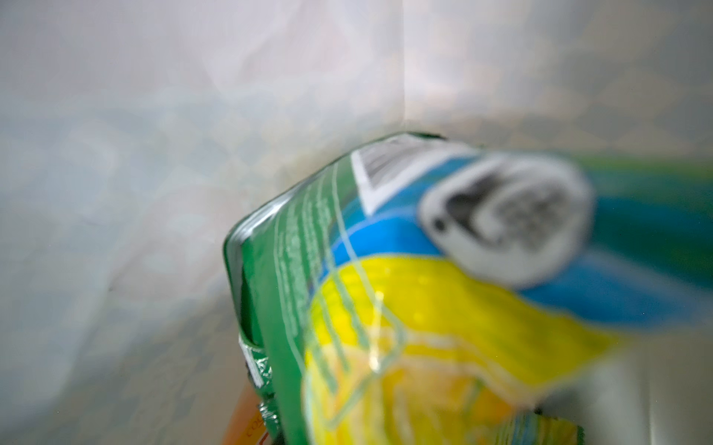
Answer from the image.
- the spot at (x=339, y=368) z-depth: 5.7 cm
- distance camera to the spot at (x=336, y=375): 5.9 cm
